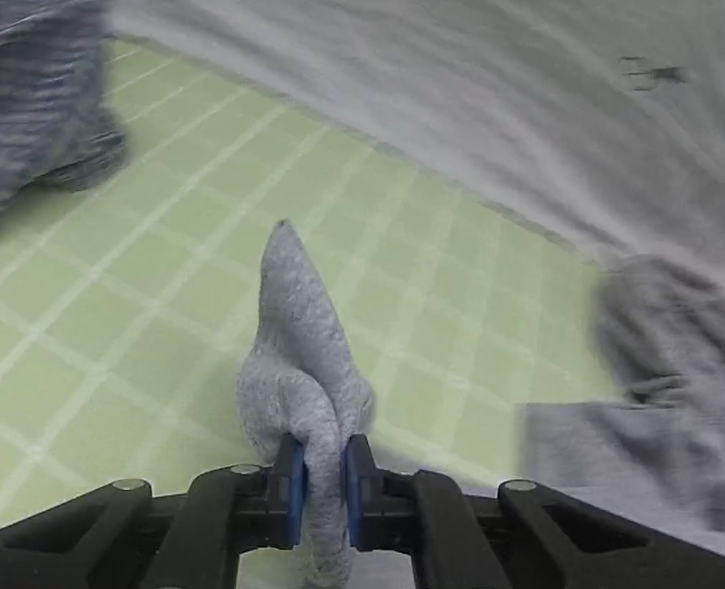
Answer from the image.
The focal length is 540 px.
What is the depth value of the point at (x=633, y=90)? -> approximately 37 cm
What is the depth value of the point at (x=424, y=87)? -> approximately 43 cm
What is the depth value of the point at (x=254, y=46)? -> approximately 44 cm
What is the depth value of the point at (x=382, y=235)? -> approximately 34 cm
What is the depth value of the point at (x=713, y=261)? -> approximately 42 cm
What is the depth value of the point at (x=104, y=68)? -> approximately 27 cm
